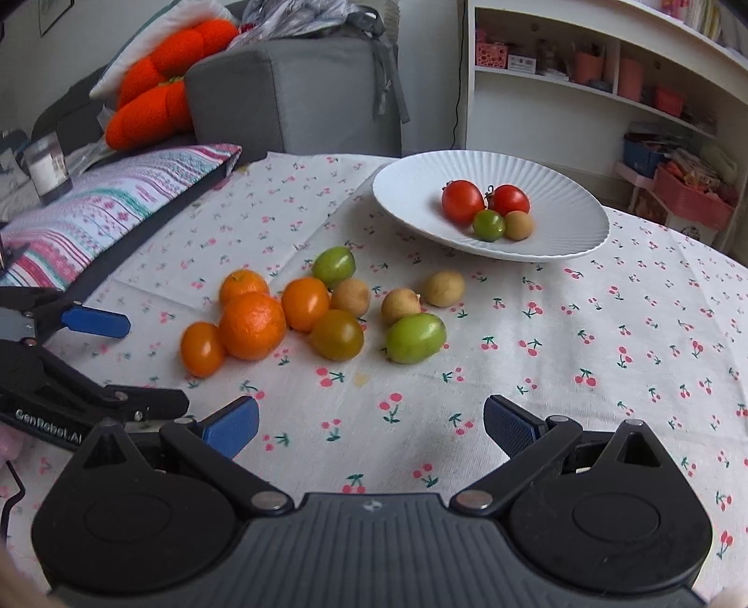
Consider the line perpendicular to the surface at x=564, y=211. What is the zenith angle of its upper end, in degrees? 25°
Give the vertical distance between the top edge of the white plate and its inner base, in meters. 0.03 meters
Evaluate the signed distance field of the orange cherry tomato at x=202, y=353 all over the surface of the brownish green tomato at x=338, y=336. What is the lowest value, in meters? 0.05 meters
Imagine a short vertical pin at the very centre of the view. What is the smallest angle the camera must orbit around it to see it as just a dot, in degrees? 48°
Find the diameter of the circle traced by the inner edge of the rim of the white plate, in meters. 0.20 meters
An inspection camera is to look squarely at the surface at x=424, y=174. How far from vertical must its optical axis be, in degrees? 31°
